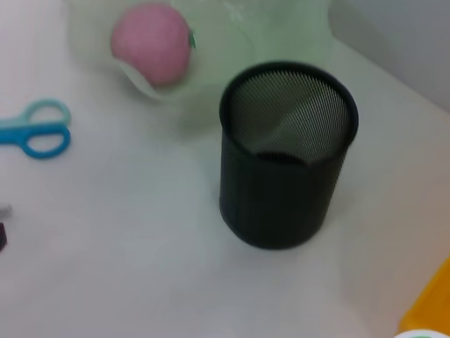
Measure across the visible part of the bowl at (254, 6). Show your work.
Actual span ≈ 21.2 cm
Edge pixels: (68, 16), (327, 16)
Apparent span = 327 - 68 = 259 px
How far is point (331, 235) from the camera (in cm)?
38.3
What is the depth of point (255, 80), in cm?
33.8
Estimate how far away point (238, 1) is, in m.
0.511
